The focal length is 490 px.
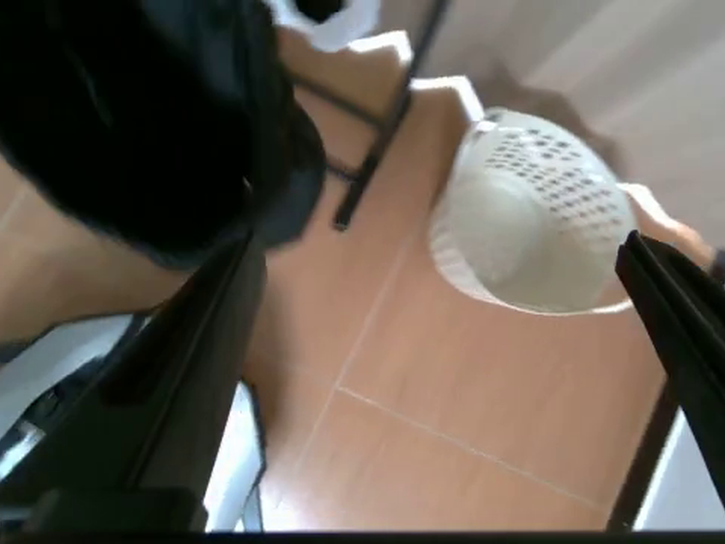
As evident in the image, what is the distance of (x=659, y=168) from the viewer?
3.762ft

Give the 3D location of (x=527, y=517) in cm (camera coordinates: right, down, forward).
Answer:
(43.7, 64.9, 125.9)

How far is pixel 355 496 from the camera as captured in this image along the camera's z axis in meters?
1.205

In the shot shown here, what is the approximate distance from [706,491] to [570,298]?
1.867 feet

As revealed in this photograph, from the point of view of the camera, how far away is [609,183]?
101.7 centimetres

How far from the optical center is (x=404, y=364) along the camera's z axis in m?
1.245

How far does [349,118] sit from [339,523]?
3.255 ft

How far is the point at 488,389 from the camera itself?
50.08 inches

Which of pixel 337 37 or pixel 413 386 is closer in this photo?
pixel 337 37

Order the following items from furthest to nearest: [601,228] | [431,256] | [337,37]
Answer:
[431,256] > [601,228] > [337,37]

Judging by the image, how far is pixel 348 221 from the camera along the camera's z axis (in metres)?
1.224

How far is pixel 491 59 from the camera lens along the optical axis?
3.659ft

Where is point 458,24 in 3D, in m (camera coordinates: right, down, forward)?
(0.207, -0.531, 1.043)

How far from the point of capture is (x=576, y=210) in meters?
1.158

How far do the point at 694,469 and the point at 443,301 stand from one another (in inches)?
28.99

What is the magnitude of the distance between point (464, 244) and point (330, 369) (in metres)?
0.471

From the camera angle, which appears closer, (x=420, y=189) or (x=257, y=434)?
(x=257, y=434)

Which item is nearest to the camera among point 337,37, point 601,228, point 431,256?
point 337,37

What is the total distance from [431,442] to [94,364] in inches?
30.40

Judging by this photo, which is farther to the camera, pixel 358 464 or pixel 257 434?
pixel 358 464

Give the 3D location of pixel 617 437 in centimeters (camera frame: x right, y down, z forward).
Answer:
(71.3, 46.4, 131.4)

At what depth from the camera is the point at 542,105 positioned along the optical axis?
1158mm

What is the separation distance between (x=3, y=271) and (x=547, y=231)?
1.291 meters
